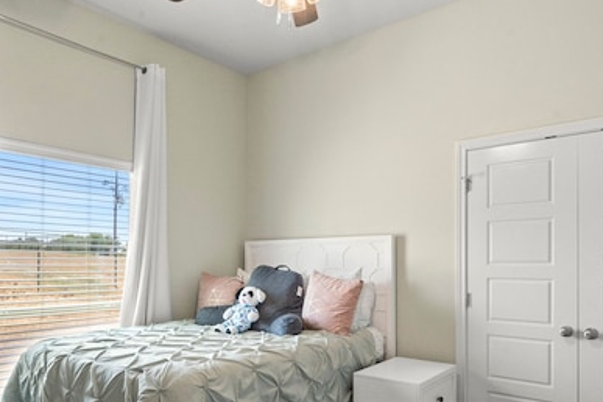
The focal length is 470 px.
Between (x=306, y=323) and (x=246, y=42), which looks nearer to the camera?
(x=306, y=323)

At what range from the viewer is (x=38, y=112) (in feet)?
9.39

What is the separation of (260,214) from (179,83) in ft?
4.10

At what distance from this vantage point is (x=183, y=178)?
373 cm

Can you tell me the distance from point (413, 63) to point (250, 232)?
190cm

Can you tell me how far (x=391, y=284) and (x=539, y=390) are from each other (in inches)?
41.1

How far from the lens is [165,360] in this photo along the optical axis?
6.60ft

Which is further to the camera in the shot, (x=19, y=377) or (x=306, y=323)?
(x=306, y=323)

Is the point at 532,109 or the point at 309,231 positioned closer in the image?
the point at 532,109

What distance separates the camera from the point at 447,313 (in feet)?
9.95

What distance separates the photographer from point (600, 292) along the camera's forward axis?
2.57m

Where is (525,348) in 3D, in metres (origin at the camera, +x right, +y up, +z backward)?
(1.30, -0.86, -2.76)

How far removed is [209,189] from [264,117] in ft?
2.65

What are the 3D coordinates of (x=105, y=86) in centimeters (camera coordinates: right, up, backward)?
(-135, 78, -326)

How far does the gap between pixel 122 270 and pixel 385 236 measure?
1.88 meters

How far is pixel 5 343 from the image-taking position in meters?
2.61

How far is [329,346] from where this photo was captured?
2634 millimetres

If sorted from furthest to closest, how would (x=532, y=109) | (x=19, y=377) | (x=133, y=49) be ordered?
(x=133, y=49) → (x=532, y=109) → (x=19, y=377)

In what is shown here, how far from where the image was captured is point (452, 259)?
10.0ft

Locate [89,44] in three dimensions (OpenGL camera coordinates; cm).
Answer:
(-141, 103, -318)

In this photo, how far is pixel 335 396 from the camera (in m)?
2.56

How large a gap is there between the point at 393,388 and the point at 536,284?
3.39 ft

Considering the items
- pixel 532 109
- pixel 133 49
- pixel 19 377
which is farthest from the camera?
pixel 133 49
